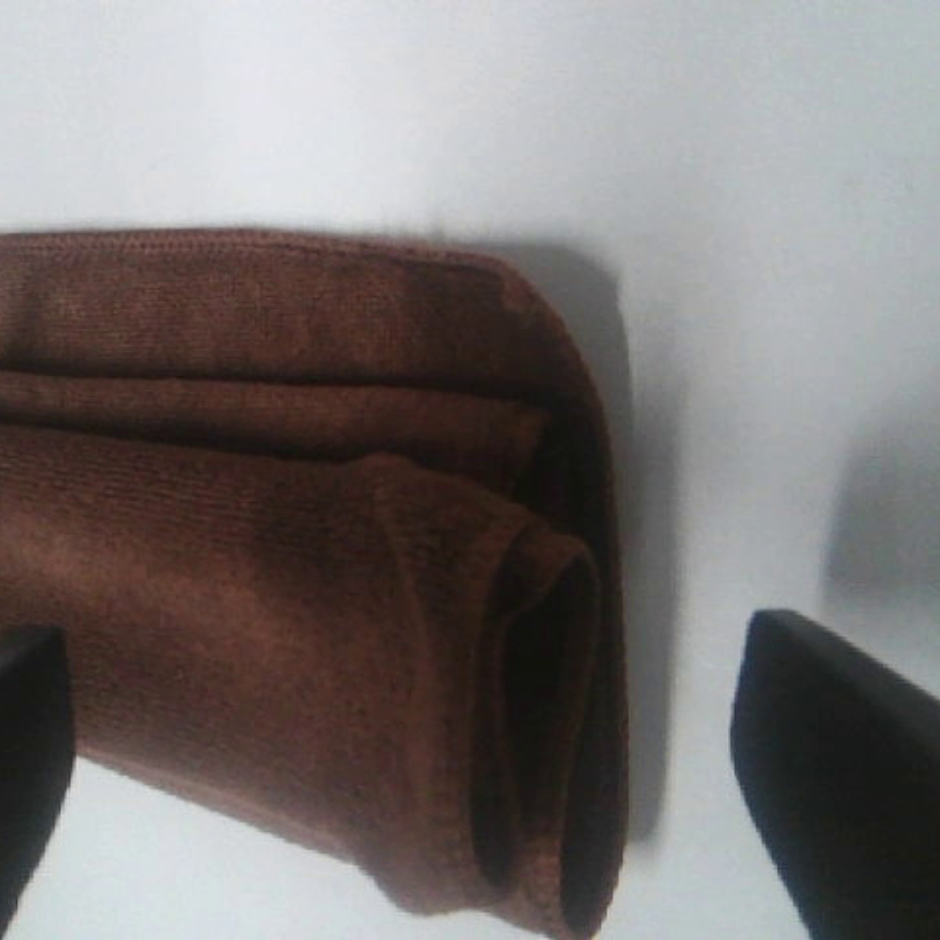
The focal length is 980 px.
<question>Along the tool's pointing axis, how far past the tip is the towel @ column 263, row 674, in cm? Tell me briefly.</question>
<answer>The gripper's remaining advance to be level with the towel @ column 263, row 674 is 2 centimeters.</answer>
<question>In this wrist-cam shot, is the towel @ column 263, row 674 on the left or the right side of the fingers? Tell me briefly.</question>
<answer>To bring the tool in line with the towel @ column 263, row 674, nudge it left.</answer>
